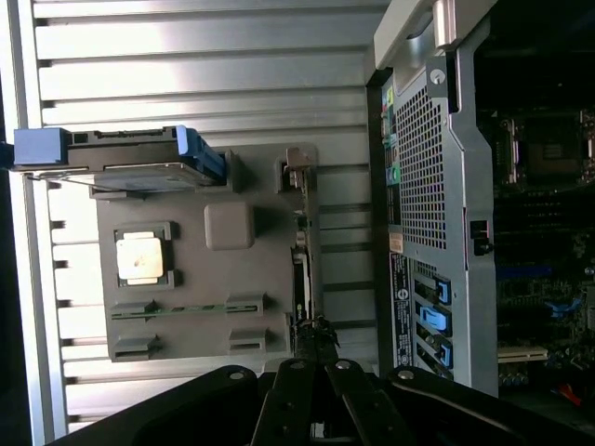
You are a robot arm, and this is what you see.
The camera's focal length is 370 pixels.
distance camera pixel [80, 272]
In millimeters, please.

Its depth is about 368 mm.

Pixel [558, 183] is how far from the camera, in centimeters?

Estimated at 35.5 cm.

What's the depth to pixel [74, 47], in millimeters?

Roughly 361 mm.

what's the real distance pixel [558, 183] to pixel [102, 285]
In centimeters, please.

Roughly 45.9 cm in a straight line.

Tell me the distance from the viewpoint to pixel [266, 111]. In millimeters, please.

I'd estimate 366 mm.

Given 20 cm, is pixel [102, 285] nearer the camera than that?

No.

